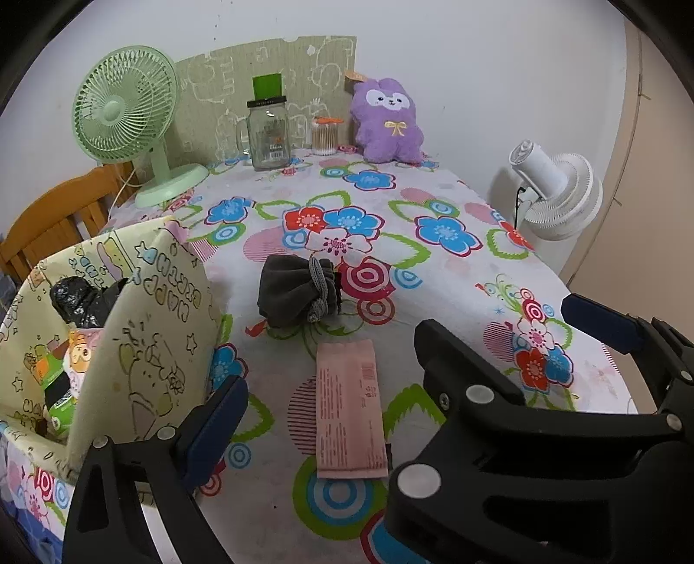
(1) Which sits closer to the camera, the table at <434, 278> or the pink packet at <351, 408>, in this frame?
Solution: Closer: the pink packet
(2) Set the gripper width for the pink packet at <351, 408>: how wide is it? [millimetres]
Solution: It measures about 39 mm.
(3) how far between the grey drawstring pouch at <297, 295> and the table at <434, 278>
[millimetres]
Solution: About 130 mm.
(4) Length of the straight line joining the yellow cartoon-print box at <143, 347> and the pink packet at <351, 408>? [millimetres]
Solution: About 117 mm.
(5) For my depth test, please say which of the grey drawstring pouch at <297, 295> and the yellow cartoon-print box at <143, 347> is the farther object.
Solution: I'd go with the grey drawstring pouch.
